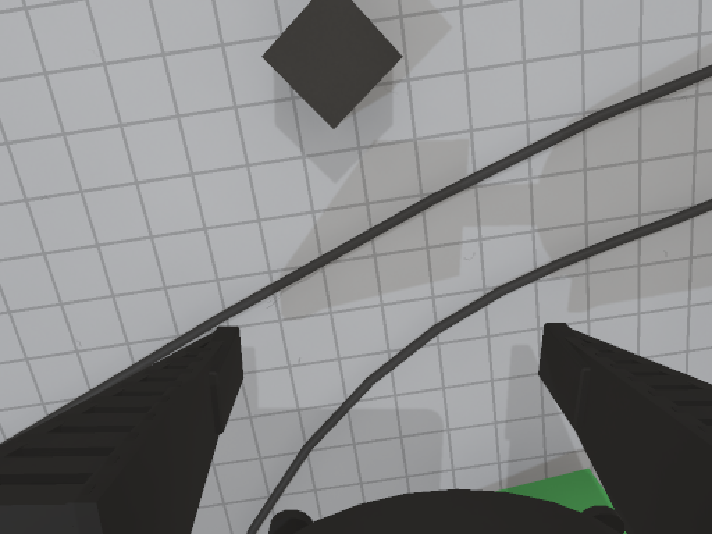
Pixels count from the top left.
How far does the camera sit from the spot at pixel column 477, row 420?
Roughly 17.2 cm.
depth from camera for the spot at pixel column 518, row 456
Approximately 17.6 cm.
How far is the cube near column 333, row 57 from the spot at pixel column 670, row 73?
9.4 cm
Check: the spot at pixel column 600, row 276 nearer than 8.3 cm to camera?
no
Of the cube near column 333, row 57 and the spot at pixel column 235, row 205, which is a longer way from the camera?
I think the spot at pixel column 235, row 205.
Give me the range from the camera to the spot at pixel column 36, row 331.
I'd estimate 15.8 cm.
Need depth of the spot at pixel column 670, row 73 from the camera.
About 14.2 cm from the camera.
